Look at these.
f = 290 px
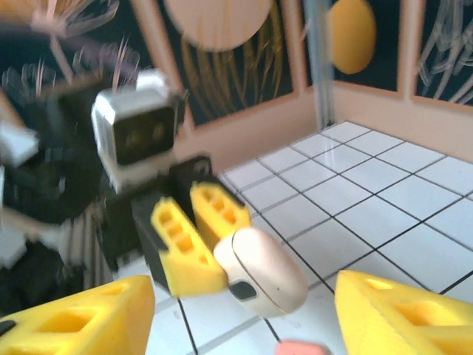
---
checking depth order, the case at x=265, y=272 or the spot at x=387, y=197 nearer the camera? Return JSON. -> {"estimate": "case at x=265, y=272"}
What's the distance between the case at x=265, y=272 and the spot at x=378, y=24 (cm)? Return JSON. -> {"estimate_cm": 69.2}
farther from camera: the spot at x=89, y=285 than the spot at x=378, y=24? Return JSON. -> {"estimate": false}
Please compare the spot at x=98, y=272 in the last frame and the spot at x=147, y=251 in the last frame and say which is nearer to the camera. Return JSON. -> {"estimate": "spot at x=147, y=251 in the last frame"}
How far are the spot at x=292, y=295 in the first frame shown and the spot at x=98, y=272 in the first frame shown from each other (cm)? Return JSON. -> {"estimate_cm": 50.6}
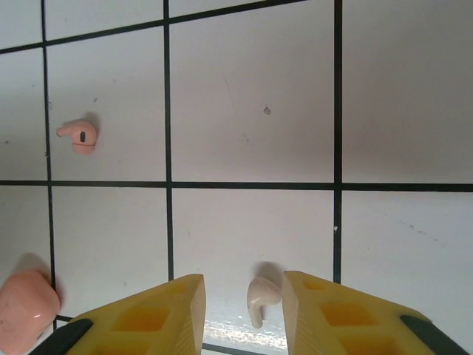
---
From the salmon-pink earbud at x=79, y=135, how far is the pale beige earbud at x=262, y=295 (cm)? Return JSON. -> {"estimate_cm": 15.0}
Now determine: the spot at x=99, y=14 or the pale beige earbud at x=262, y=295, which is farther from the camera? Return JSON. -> {"estimate": "spot at x=99, y=14"}
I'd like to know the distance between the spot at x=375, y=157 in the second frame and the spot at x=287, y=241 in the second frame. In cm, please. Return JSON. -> {"estimate_cm": 6.4}
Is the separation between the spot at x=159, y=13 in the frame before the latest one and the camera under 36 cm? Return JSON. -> {"estimate": false}
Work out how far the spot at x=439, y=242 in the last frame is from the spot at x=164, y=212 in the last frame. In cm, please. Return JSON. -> {"estimate_cm": 15.1}
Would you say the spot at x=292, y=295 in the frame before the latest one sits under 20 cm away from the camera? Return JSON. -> {"estimate": true}
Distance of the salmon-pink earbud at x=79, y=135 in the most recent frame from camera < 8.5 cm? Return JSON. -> {"estimate": false}
